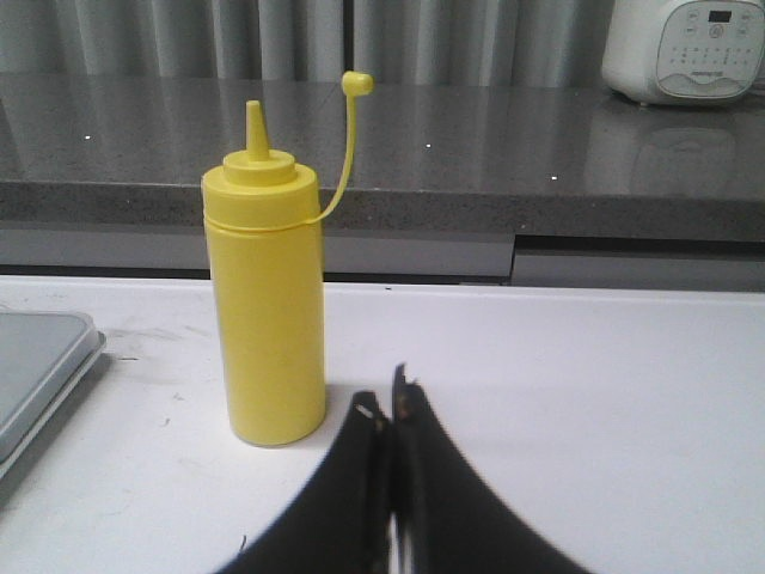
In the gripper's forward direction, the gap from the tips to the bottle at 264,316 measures 0.193m.
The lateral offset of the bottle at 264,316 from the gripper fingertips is 0.066m left.
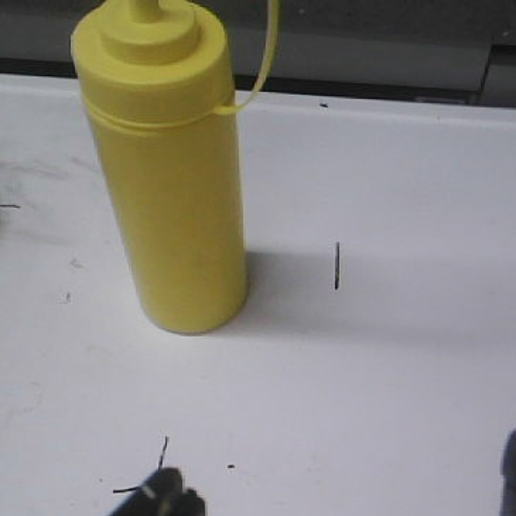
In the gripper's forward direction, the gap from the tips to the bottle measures 0.195m.
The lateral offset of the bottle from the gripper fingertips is 0.075m left.
